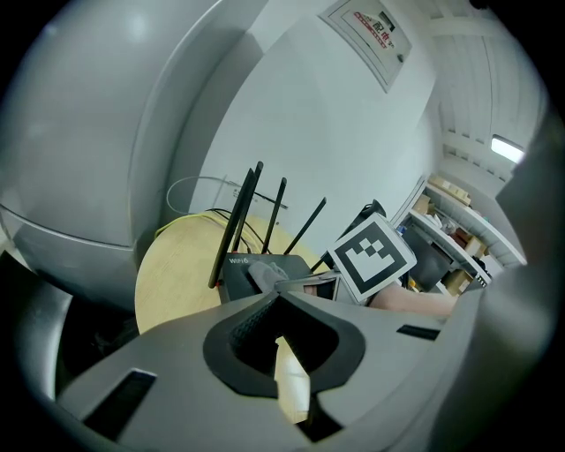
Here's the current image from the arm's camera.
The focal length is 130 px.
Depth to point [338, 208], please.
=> Maybe 74.5 centimeters.
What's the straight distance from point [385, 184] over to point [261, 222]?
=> Around 90.0 centimeters.
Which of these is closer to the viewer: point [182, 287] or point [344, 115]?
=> It's point [182, 287].
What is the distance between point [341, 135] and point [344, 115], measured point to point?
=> My estimate is 9.4 centimeters.
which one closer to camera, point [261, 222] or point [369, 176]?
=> Closer: point [261, 222]
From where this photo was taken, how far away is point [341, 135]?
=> Close to 50.4 centimeters.
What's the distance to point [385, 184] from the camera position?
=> Estimated at 78.2 centimeters.
